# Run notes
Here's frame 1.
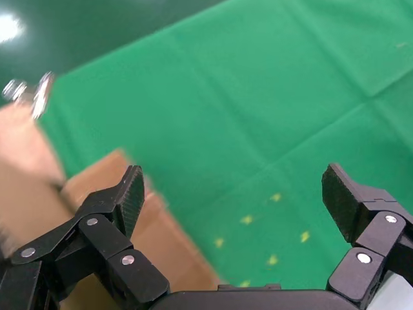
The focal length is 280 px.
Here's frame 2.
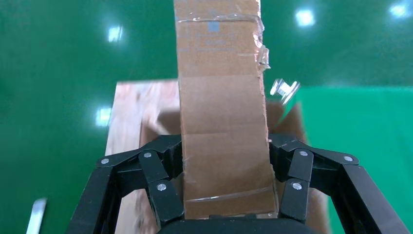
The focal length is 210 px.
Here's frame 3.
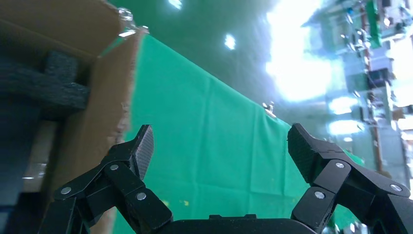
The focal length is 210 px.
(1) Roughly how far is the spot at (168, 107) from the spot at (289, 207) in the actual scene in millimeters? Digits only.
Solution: 791
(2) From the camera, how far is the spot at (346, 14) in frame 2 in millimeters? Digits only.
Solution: 624
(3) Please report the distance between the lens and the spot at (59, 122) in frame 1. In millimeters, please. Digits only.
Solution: 459
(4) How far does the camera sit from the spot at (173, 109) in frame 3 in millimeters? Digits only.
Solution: 535
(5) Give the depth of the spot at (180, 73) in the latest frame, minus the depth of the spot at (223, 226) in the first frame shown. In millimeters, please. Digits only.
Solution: 91
